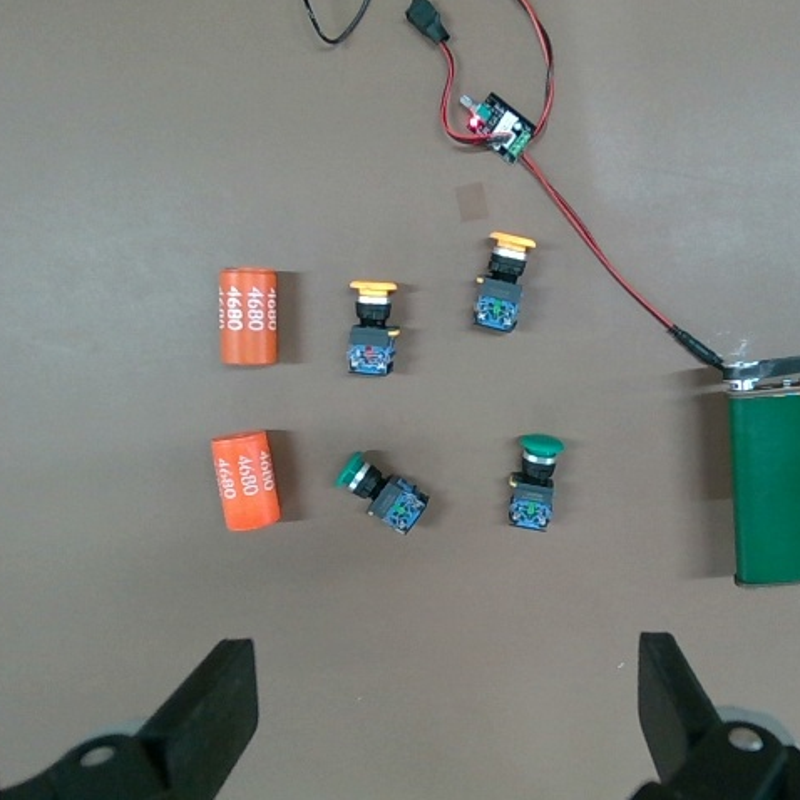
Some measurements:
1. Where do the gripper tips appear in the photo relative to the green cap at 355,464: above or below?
below
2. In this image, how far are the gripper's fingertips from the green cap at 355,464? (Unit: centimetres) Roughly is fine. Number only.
41
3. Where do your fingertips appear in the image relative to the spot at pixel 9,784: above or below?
above
